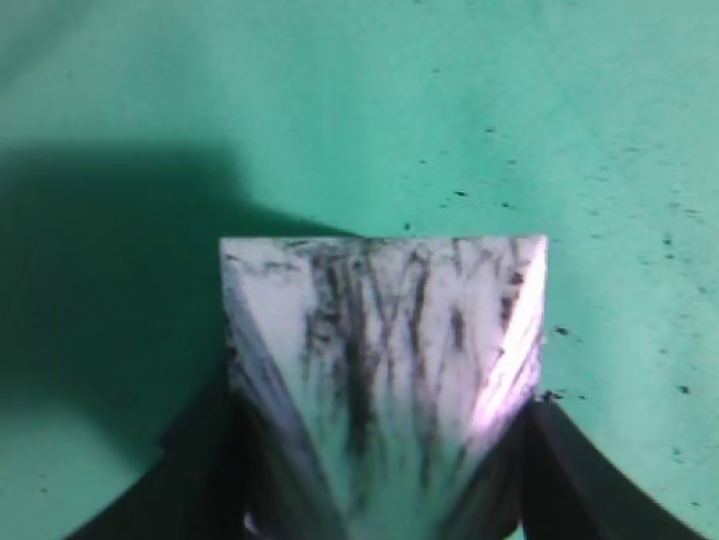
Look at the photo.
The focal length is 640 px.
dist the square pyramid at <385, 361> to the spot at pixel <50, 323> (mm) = 133
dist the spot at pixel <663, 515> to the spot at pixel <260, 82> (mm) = 161
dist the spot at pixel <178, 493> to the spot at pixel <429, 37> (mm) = 156
